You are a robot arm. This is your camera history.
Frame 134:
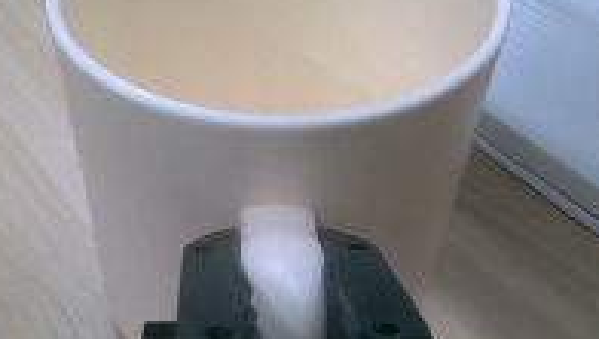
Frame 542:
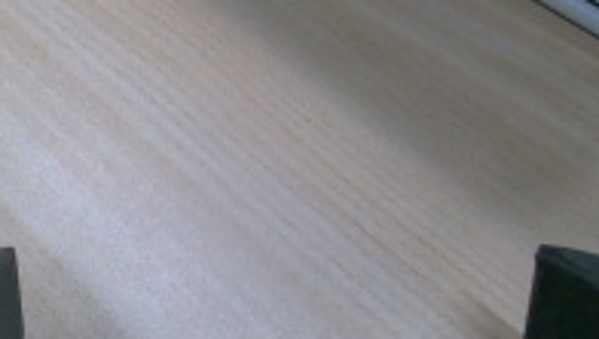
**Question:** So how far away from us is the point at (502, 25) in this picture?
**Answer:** About 6.0 inches

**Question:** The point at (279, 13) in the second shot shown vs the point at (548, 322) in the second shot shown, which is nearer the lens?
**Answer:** The point at (548, 322) in the second shot shown

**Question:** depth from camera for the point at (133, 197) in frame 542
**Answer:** About 4.6 inches

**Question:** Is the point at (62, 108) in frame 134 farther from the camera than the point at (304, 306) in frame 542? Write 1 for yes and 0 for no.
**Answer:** 1

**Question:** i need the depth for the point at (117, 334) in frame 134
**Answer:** About 6.7 inches

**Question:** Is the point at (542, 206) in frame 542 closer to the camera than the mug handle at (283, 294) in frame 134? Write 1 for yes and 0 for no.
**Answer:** 0

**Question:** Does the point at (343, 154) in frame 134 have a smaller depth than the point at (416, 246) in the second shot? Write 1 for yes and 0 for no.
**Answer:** 1

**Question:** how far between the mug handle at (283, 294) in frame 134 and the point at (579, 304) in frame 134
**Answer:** About 5.0 inches

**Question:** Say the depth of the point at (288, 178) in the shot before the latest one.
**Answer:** About 3.8 inches

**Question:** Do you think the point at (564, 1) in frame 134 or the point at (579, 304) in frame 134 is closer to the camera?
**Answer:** The point at (579, 304) in frame 134

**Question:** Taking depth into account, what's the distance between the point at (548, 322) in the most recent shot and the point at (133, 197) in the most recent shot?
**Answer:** About 2.8 inches

